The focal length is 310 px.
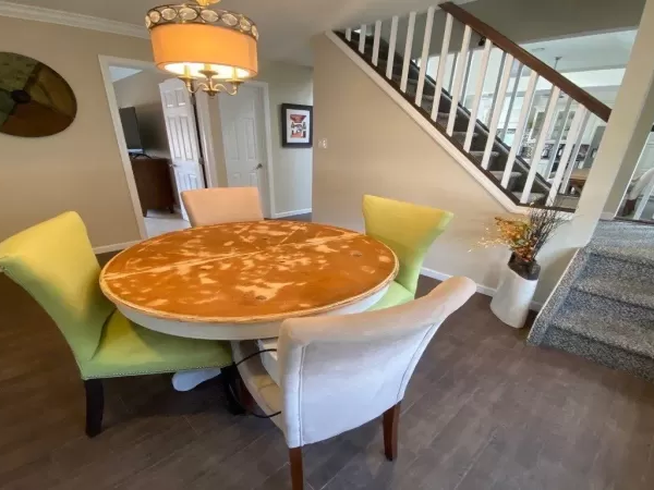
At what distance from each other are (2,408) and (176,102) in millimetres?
3660

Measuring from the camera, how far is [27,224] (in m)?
2.92

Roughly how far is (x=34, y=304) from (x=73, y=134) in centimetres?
164

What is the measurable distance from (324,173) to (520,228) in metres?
2.13

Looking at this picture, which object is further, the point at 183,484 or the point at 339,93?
the point at 339,93

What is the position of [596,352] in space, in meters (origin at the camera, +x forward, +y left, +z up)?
(1.83, -1.61, -0.64)

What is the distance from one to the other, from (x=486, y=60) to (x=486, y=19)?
146 cm

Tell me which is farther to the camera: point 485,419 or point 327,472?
point 485,419

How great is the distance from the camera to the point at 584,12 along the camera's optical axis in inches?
106

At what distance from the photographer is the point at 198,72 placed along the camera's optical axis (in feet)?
4.59

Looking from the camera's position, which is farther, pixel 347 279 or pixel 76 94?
pixel 76 94

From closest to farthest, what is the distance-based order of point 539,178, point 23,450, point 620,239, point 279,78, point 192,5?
point 192,5
point 23,450
point 620,239
point 539,178
point 279,78

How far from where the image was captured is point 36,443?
1294mm

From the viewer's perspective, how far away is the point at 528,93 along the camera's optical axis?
215 centimetres

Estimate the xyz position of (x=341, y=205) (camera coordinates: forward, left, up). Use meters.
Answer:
(3.54, -0.17, 0.46)

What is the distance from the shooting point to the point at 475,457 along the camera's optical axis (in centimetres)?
128

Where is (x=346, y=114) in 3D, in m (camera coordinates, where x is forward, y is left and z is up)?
(3.16, -0.20, 1.34)

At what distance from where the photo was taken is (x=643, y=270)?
1935 mm

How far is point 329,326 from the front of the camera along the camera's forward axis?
656mm

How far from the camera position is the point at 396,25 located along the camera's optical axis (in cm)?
261

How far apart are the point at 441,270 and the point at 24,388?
2970 mm

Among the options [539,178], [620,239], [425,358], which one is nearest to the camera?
[425,358]

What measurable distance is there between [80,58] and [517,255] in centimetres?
406
